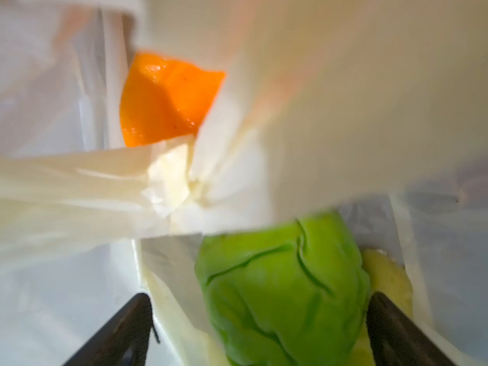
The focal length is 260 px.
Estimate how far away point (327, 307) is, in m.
0.081
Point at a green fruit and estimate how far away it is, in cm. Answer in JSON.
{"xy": [284, 279], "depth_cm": 8.1}
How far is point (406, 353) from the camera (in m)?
0.070
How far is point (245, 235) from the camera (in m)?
0.087
